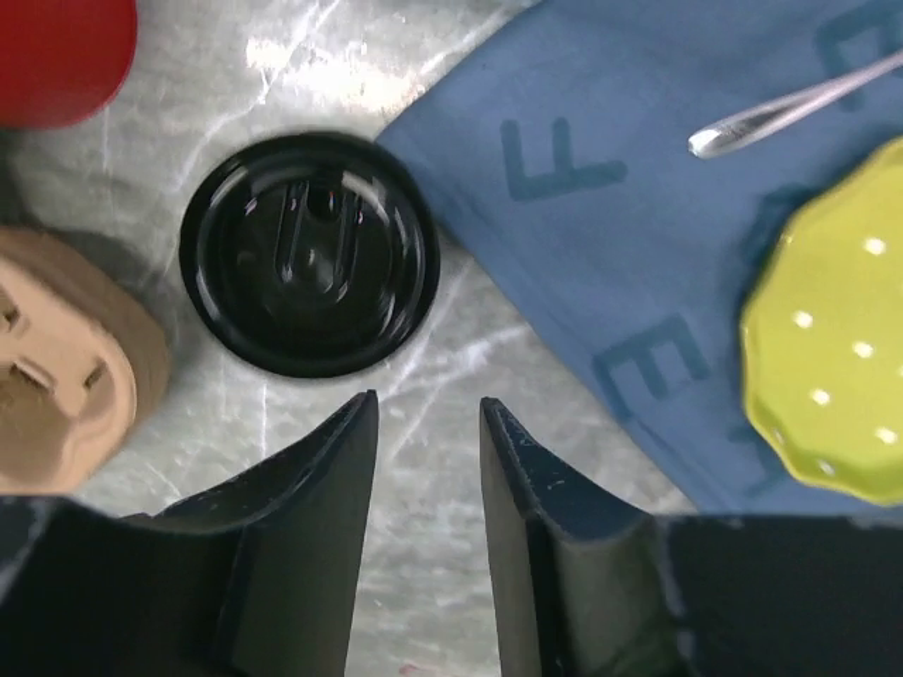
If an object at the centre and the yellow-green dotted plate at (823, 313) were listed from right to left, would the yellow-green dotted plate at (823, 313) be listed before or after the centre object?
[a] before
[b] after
a
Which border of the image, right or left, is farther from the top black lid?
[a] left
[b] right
b
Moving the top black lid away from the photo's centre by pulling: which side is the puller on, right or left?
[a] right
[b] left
b
